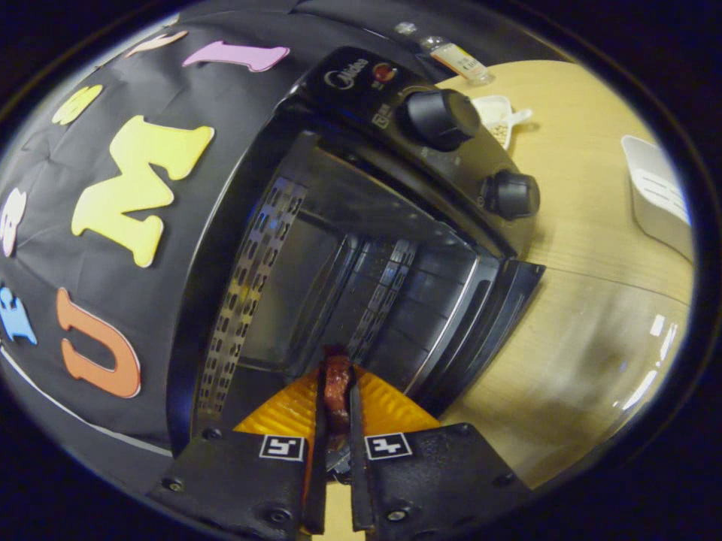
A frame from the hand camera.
For this image, determine the depth of the black toaster oven at (375,134). Report lengths in inches. Answer in JSON.
Answer:
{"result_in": 3.2}
The spoon at (502,126) is how far from the camera (inches)? Answer in JSON.
Answer:
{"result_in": 7.7}
what depth is point (254,339) at
Report lengths in inches. Answer in JSON.
Answer:
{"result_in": 10.9}
